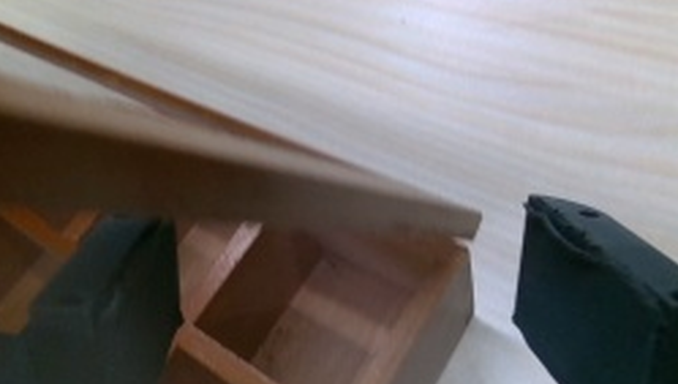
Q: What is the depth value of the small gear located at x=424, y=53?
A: not visible
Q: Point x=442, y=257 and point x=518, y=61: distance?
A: 14 centimeters
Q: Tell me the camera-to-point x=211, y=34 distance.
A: 34 centimeters
